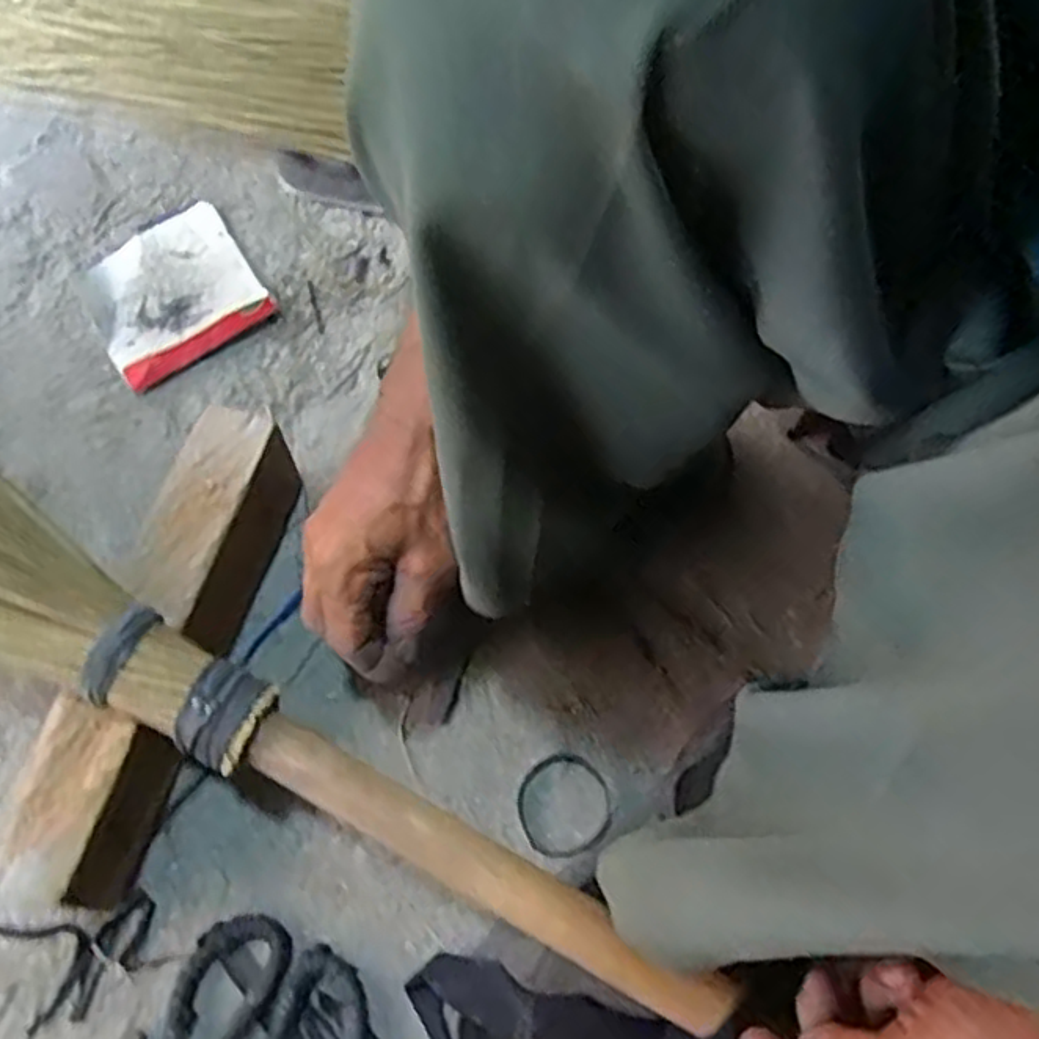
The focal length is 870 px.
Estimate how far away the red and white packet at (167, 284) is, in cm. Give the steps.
Endpoints: (107, 356), (252, 268)
Real size: about 13.6 cm
Size in the image = sqrt((252 - 107)^2 + (356 - 268)^2) = 170 px
Depth = focal length * real size / size in the image = 870 * 13.6 / 170 = 69.6 cm
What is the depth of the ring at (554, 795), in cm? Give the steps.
Endpoints: (564, 751), (564, 861)
Real size: about 6.7 cm
Size in the image = 861 - 751 = 110 px
Depth = focal length * real size / size in the image = 870 * 6.7 / 110 = 53.0 cm
